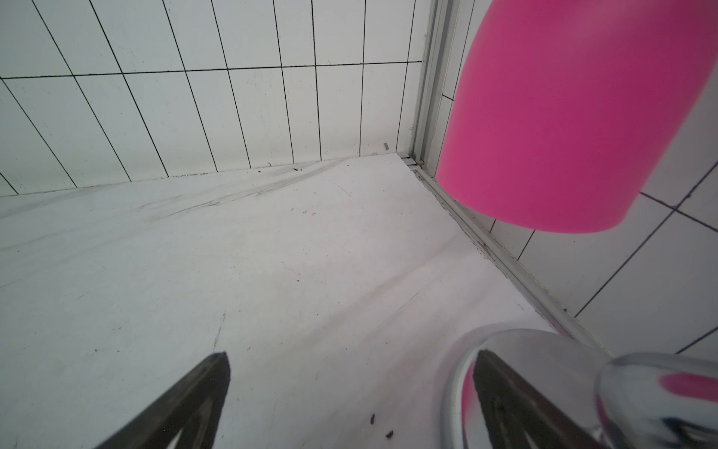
The spot at (130, 253) and the spot at (174, 165): how much farther off is the second one? 0.133 metres
The spot at (123, 391) and the spot at (603, 276): how much farther off is the second one? 0.049 metres
The spot at (382, 308) and the spot at (190, 159): how much farther off is the second one? 0.183 metres
Tell me how far into the scene the spot at (196, 323) sits, measured from the camera. 0.219 metres
